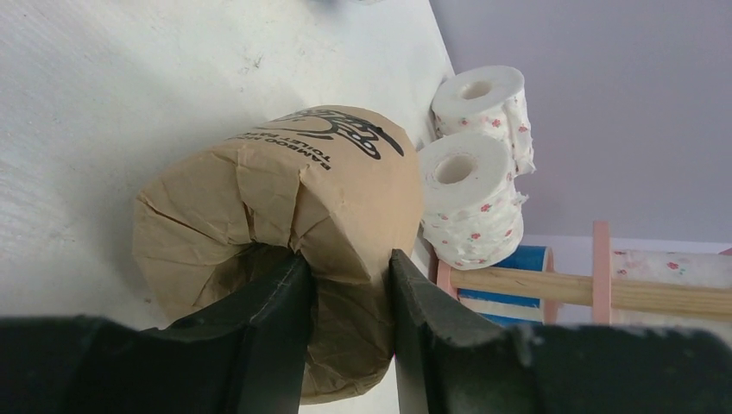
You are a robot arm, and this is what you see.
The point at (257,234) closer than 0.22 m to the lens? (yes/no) yes
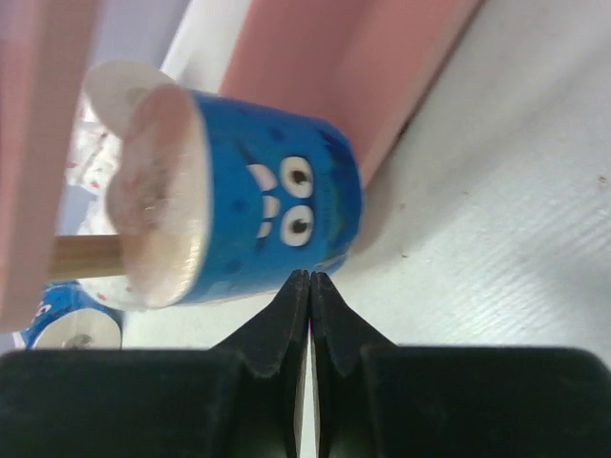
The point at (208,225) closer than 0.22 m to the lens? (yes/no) yes
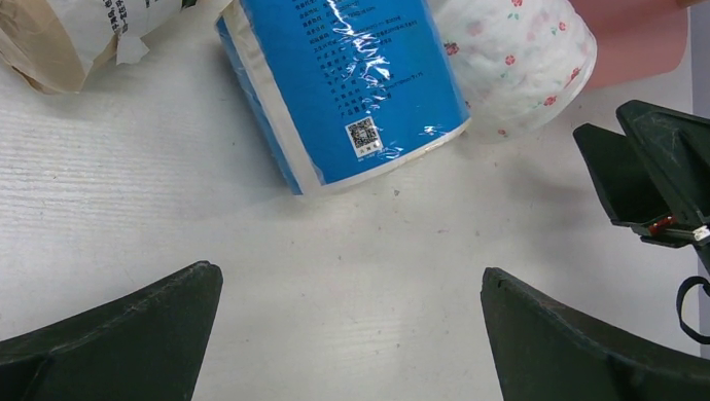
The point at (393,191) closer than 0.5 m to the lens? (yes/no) yes
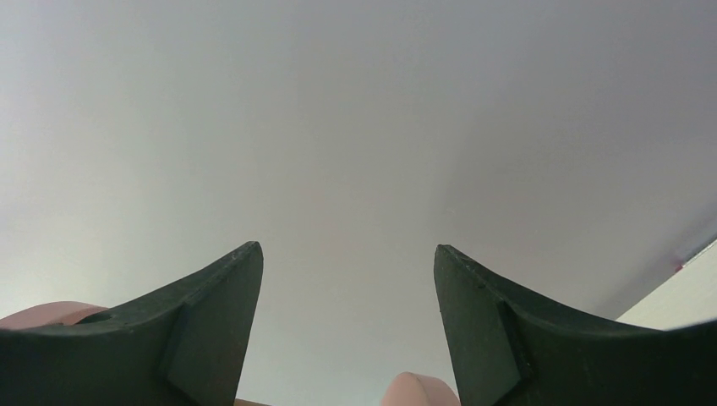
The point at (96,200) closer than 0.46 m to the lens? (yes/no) yes
